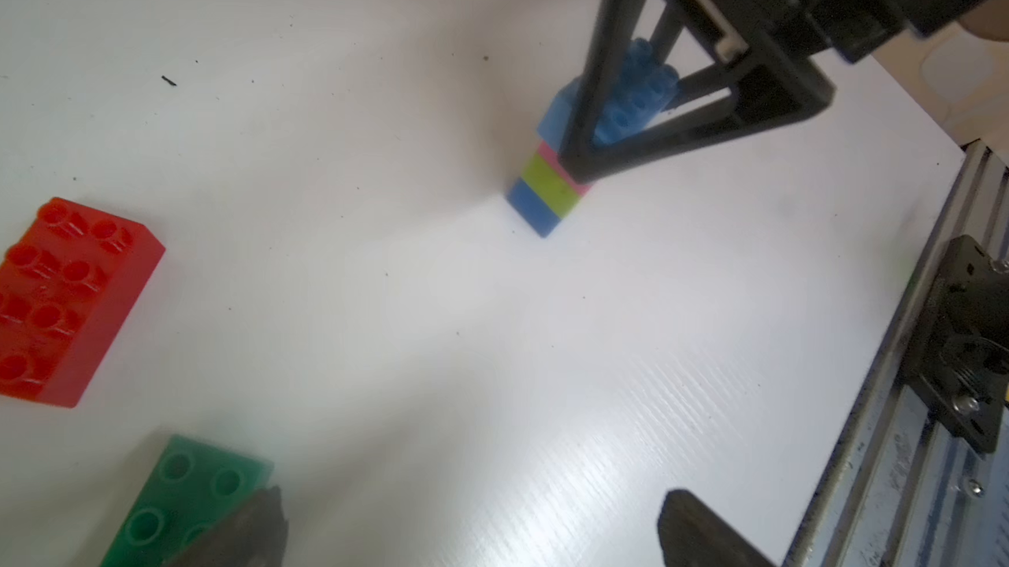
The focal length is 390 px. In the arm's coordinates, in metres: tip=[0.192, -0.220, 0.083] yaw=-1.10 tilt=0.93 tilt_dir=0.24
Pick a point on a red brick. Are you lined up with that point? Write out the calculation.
Red brick: at (40, 299)
Spot straight below the gripper: (420, 496)
Error right in the image ≈ -0.135 m
Error up in the image ≈ 0.057 m
Image right, in the arm's axes = (cos(yaw), sin(yaw)) = (cos(-1.10), sin(-1.10)) = (0.454, -0.891)
Image up, in the arm's axes = (-sin(yaw), cos(yaw)) = (0.891, 0.454)
Move = error right * image right + error up * image up = -0.135 * (0.454, -0.891) + 0.057 * (0.891, 0.454) = (-0.011, 0.146) m
Goal = tip + move = (0.192, -0.220) + (-0.011, 0.146) = (0.181, -0.074) m
Distance to move = sqrt((-0.011)^2 + 0.146^2) = 0.146 m
Lined up (within 0.02 m)? 0.146 >= 0.02, so no
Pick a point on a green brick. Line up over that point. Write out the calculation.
Green brick: at (171, 515)
Spot straight below the gripper: (420, 496)
Error right in the image ≈ -0.081 m
Error up in the image ≈ -0.004 m
Image right, in the arm's axes = (cos(yaw), sin(yaw)) = (cos(-1.10), sin(-1.10)) = (0.454, -0.891)
Image up, in the arm's axes = (-sin(yaw), cos(yaw)) = (0.891, 0.454)
Move = error right * image right + error up * image up = -0.081 * (0.454, -0.891) + (-0.004) * (0.891, 0.454) = (-0.040, 0.070) m
Goal = tip + move = (0.192, -0.220) + (-0.040, 0.070) = (0.152, -0.150) m
Distance to move = sqrt((-0.040)^2 + 0.070^2) = 0.081 m
Lined up before the move (within 0.02 m)? 0.081 >= 0.02, so no
